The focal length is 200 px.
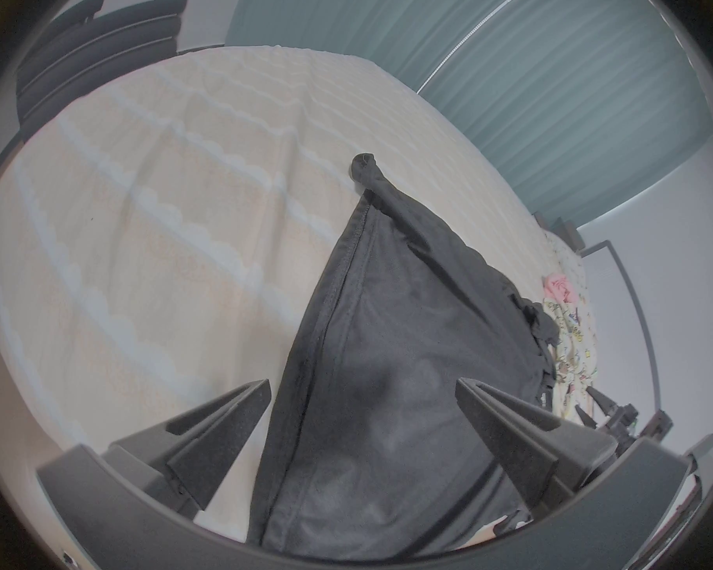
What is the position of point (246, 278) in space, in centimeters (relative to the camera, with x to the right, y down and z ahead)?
(-7.1, -0.4, 12.2)

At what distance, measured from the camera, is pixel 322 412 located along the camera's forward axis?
0.11 m

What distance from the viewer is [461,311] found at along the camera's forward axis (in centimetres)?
20.6

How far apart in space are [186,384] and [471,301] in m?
0.27

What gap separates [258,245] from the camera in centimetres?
13.4

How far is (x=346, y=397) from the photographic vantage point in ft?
0.39

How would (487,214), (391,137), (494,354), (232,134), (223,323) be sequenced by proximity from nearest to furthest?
(223,323), (232,134), (494,354), (391,137), (487,214)

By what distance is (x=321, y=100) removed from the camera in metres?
0.26

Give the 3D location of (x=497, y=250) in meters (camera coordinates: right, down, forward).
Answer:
(0.294, -0.072, 0.366)

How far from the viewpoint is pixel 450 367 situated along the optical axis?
17.2 centimetres

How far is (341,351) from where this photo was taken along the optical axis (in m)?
0.13

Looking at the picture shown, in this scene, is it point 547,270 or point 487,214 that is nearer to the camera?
point 487,214

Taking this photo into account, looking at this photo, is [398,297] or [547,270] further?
[547,270]

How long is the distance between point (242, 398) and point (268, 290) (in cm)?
7.2

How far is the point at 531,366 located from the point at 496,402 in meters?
0.32

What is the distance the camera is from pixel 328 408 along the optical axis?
11.1 cm

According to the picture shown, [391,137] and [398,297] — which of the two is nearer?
[398,297]

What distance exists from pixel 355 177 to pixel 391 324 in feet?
0.51

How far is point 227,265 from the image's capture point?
11.9 centimetres

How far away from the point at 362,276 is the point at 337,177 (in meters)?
0.12

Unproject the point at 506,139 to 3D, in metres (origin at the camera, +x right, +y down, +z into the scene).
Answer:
(1.024, -0.999, 0.991)

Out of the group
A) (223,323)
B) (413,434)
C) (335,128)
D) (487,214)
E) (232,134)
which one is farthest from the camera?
(487,214)

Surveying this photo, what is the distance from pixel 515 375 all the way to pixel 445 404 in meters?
0.16
